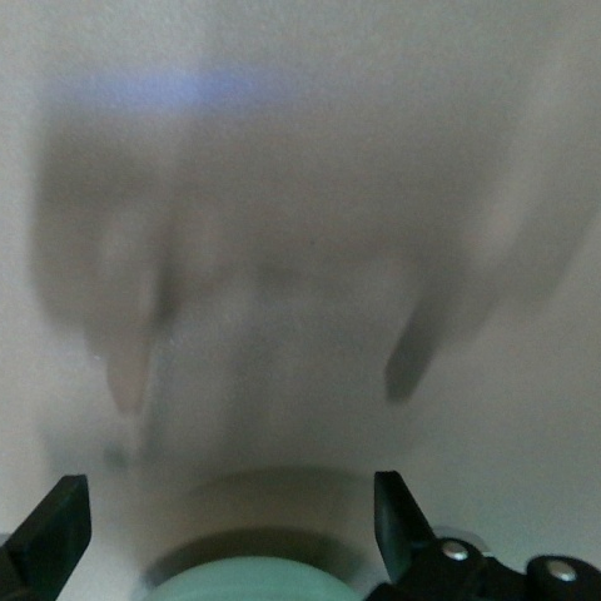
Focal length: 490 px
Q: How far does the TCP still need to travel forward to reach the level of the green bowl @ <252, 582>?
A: 0.5in
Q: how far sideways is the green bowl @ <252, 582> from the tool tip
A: 0.2in right
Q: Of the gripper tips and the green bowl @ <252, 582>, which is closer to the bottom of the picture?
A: the green bowl @ <252, 582>
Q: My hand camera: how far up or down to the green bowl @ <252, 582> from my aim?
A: 1.9in down
